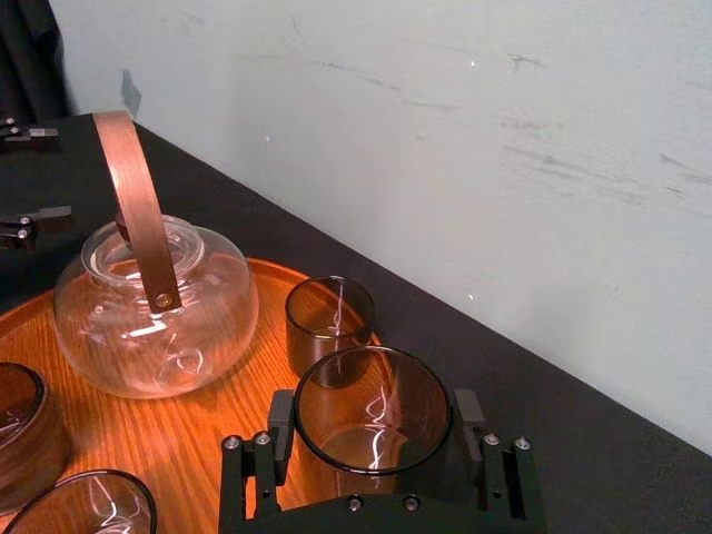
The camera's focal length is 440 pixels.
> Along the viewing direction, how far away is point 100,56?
28.5 inches
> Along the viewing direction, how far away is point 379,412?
8.4 inches
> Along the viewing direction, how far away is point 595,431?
12.7 inches
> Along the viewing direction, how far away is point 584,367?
14.2 inches
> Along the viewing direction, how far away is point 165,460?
11.0 inches
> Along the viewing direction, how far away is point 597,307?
13.1 inches
